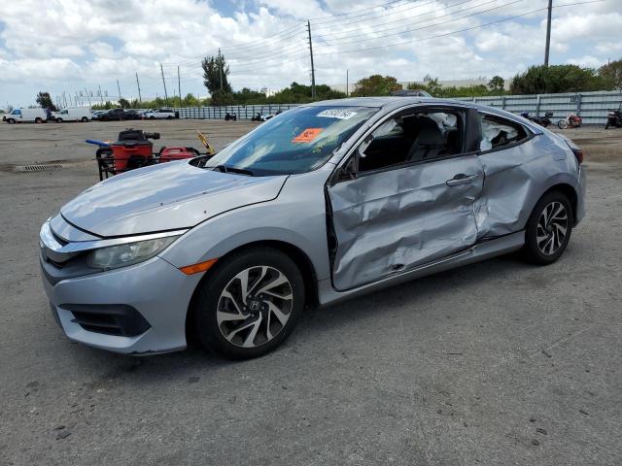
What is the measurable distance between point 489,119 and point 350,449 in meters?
3.05

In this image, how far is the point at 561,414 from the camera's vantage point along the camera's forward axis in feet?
8.46

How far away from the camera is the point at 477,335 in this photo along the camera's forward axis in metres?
3.43

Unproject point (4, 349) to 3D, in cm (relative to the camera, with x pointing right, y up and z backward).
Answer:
(-198, -76, -331)

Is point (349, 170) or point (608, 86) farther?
point (608, 86)

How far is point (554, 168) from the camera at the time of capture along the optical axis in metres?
4.49

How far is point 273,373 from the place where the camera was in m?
3.01

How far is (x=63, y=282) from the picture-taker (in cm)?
282

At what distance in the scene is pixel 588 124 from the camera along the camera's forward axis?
26.6m

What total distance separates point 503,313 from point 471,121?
4.98 feet

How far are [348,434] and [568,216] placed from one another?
3.35 m

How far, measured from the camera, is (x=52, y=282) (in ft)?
9.57

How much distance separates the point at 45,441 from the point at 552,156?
14.2 feet

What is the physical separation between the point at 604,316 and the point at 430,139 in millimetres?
1810

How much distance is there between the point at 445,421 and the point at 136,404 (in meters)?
1.60

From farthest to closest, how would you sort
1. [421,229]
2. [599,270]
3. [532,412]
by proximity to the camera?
[599,270] > [421,229] > [532,412]

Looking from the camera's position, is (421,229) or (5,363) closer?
(5,363)

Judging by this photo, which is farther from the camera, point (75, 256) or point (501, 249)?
point (501, 249)

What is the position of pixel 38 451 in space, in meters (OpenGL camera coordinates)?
(-1.25, -1.00, -2.35)

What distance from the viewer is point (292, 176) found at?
10.8 feet

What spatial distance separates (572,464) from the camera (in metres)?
2.22

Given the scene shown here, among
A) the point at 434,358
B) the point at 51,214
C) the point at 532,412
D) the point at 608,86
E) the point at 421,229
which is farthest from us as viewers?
the point at 608,86

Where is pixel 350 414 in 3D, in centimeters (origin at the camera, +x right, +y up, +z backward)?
(20, -92, -260)
